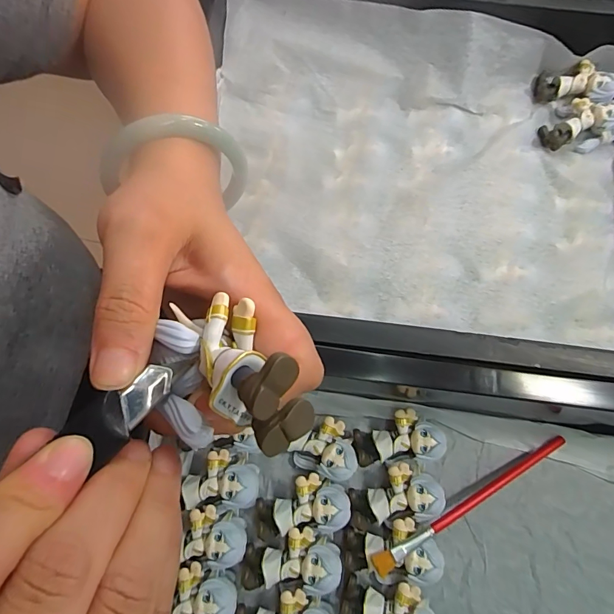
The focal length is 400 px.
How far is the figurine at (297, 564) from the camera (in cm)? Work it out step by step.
Edge pixels: (242, 562), (342, 562)
True size ≈ 6.6 cm
Size in the image = 342 − 242 = 100 px
Depth = focal length × true size ÷ size in the image = 400 × 6.6 ÷ 100 = 26.4 cm
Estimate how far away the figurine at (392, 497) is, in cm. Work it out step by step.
Edge pixels: (349, 495), (444, 491)
True size ≈ 6.6 cm
Size in the image = √((444 − 349)² + (495 − 491)²) = 95 px
Depth = focal length × true size ÷ size in the image = 400 × 6.6 ÷ 95 = 27.8 cm
